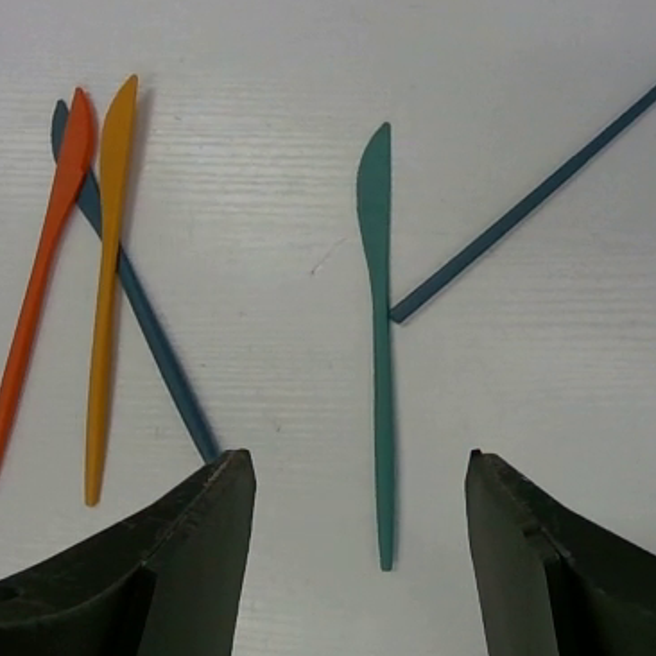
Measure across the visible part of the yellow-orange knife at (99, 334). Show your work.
True size ~ 18.1 cm
Endpoints: (85, 500), (121, 88)
Size in pixels = sqrt((121 - 85)**2 + (500 - 88)**2) = 414 px
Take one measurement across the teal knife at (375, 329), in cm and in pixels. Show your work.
True size ~ 17.7 cm
Endpoints: (373, 135), (379, 553)
Size in pixels = sqrt((379 - 373)**2 + (553 - 135)**2) = 418 px
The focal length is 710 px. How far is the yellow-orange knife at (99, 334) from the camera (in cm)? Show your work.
Depth = focal length * true size / size in pixels = 710 * 18.1 / 414 = 31.0 cm
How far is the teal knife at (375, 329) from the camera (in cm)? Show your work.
Depth = focal length * true size / size in pixels = 710 * 17.7 / 418 = 30.1 cm
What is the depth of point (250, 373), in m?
0.307
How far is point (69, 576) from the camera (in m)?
0.081
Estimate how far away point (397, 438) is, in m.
0.301
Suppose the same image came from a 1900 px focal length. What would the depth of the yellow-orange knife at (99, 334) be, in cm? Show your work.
Depth = focal length * true size / size in pixels = 1900 * 18.1 / 414 = 83.1 cm
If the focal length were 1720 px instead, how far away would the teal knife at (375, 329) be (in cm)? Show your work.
Depth = focal length * true size / size in pixels = 1720 * 17.7 / 418 = 72.8 cm
